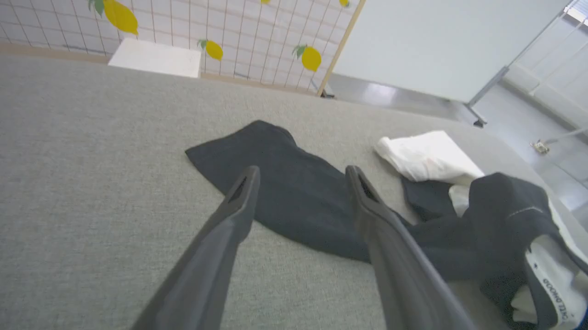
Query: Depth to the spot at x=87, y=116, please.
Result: 20.8 cm
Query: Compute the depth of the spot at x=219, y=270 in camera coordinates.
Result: 6.8 cm
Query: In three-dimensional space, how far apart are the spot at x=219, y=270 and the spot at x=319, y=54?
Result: 84.7 cm
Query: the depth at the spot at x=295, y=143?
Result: 26.0 cm
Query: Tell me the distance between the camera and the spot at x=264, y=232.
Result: 18.2 cm
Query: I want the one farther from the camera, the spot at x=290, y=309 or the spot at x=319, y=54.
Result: the spot at x=319, y=54
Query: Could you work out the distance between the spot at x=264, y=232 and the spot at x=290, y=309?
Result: 5.7 cm
